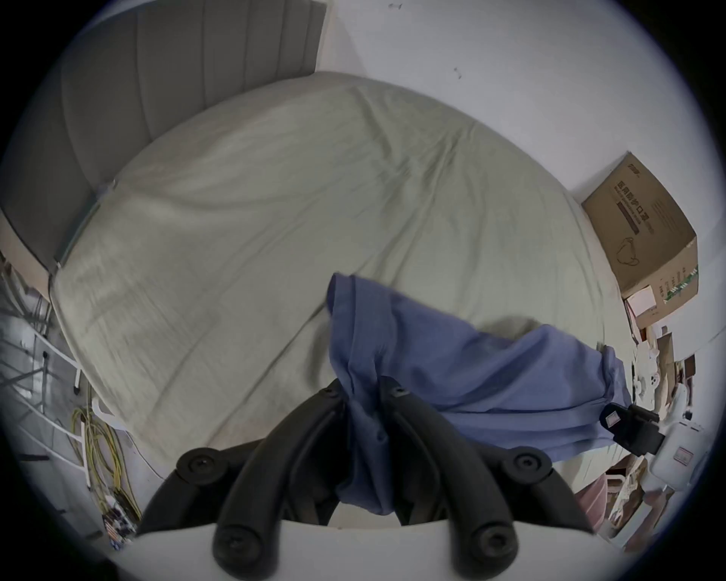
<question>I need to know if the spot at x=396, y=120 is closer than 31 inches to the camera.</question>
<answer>Yes</answer>
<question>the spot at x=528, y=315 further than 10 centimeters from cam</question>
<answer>Yes</answer>
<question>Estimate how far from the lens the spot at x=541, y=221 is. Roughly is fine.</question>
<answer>33 centimeters</answer>
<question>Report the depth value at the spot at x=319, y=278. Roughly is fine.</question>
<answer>17 centimeters</answer>
